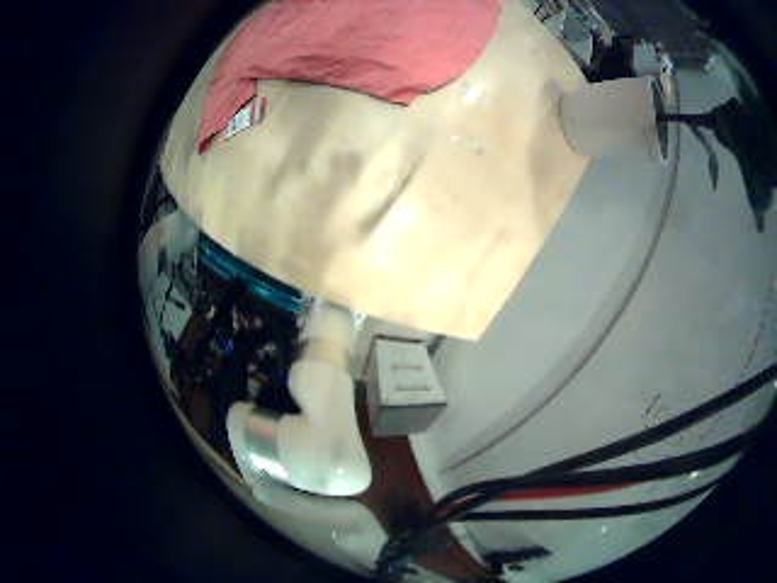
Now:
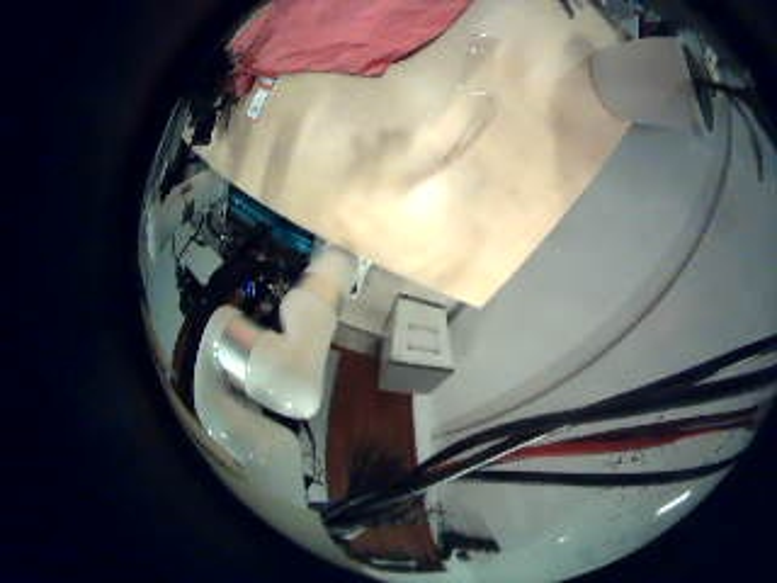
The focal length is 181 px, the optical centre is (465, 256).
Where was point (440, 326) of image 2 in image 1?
[424, 362]
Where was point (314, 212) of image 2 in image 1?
[302, 269]
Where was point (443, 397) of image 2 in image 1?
[440, 432]
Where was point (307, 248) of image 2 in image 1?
[290, 305]
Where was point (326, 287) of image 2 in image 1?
[336, 353]
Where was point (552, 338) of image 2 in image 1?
[539, 353]
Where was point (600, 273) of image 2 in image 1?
[572, 286]
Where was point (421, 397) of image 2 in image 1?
[419, 436]
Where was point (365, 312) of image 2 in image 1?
hidden
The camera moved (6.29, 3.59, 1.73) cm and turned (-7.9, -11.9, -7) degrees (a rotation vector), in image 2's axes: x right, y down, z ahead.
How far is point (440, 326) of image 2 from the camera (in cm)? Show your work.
Match in image 1: (424, 362)
Lens distortion: too large to triangulate
Depth by eye ≈ 119.3 cm
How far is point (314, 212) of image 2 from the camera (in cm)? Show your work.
Match in image 1: (302, 269)
Lens distortion: too large to triangulate
Depth by eye ≈ 26.2 cm
